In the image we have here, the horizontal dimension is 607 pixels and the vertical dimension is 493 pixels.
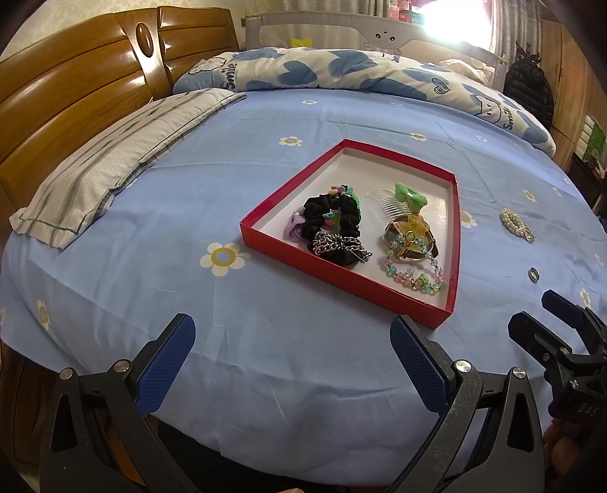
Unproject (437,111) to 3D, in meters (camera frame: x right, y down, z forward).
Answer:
(0.554, -0.530, 0.654)

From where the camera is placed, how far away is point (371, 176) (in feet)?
1.131

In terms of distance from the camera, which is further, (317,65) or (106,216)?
(317,65)

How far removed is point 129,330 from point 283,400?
15.7 cm

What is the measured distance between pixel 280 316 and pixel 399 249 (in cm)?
13.4

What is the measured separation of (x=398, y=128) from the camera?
0.495 metres

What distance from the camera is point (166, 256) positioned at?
233 millimetres

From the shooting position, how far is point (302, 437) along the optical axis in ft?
0.408

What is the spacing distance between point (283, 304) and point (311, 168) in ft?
0.668

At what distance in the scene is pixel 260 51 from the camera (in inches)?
29.46

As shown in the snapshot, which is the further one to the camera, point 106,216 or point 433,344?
point 106,216

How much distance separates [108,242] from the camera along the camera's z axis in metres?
0.253

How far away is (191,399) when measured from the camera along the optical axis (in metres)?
0.141

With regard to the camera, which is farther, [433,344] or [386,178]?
[386,178]

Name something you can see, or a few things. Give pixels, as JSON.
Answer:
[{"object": "metal chain", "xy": [340, 245]}, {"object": "headboard", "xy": [76, 95]}]

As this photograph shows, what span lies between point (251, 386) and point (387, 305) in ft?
0.419

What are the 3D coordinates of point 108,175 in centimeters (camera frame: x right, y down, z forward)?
(-34.9, -14.2, 32.5)

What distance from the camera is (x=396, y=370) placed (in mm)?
150
